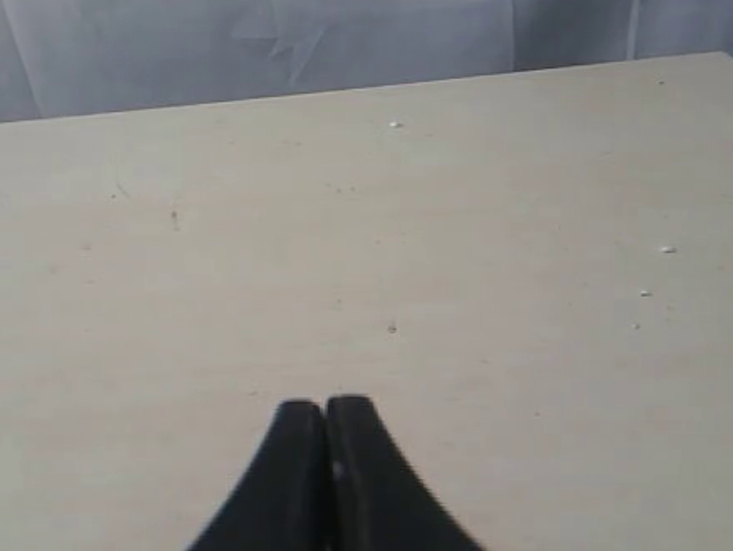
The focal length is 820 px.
Let me know the depth of the point at (24, 493). (in meters) Roughly is fine. Use a full sentence. -> The point at (24, 493) sits 0.35 meters from the camera.
How far off is the point at (514, 292) from the point at (434, 396), in meters? Roughly is fine. Use a full sentence. -> The 3D distance between the point at (434, 396) and the point at (514, 292) comes to 0.09 meters.
Distance between the point at (449, 308) and the point at (149, 104) please
(in meters) Roughly is fine. Use a full sentence. -> Measured in 3D, the distance from the point at (449, 308) to the point at (149, 104) is 0.49 meters.
Are the camera and the point at (46, 92) separated by more than 1 meter? Write 1 for yes and 0 for no. -> 0
Give me the range from the camera to the point at (514, 292). (in meters) Roughly is fine. Use a full sentence. -> The point at (514, 292) lies at roughly 0.45 meters from the camera.
What depth would a depth sensor at the camera report for the point at (449, 308), in meters? Roughly is fine. Use a full sentence. -> The distance from the camera to the point at (449, 308) is 0.44 meters.
distance from camera to the point at (134, 516), in meters? Roughly is fine. Use a full sentence. -> From the lens, the point at (134, 516) is about 0.34 meters away.
From the point at (46, 92), how far is the point at (134, 516), in meters? Roughly is fine. Use a full sentence. -> The distance from the point at (46, 92) to the point at (134, 516) is 0.58 meters.
